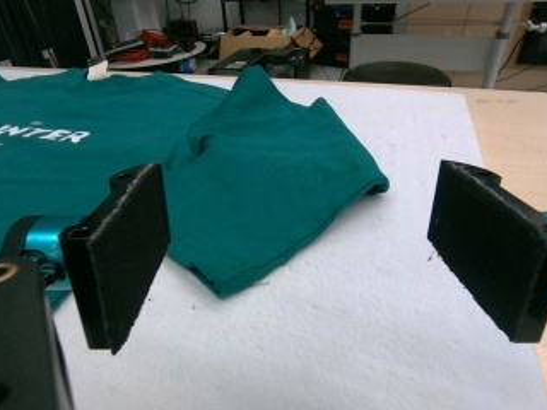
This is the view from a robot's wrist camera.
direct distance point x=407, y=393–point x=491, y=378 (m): 0.032
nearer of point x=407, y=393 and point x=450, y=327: point x=407, y=393
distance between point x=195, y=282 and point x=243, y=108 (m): 0.195
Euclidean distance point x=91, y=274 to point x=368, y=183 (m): 0.167
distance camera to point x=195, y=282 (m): 0.178
